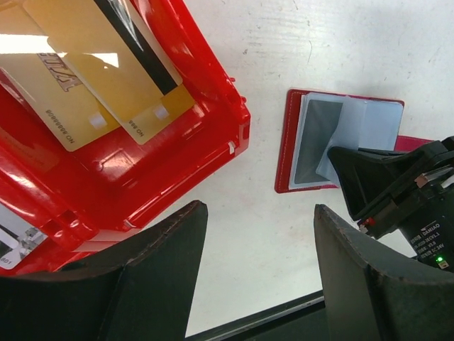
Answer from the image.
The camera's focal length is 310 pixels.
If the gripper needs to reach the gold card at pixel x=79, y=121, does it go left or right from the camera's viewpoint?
Left

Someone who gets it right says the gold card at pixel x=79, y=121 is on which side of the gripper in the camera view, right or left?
Left

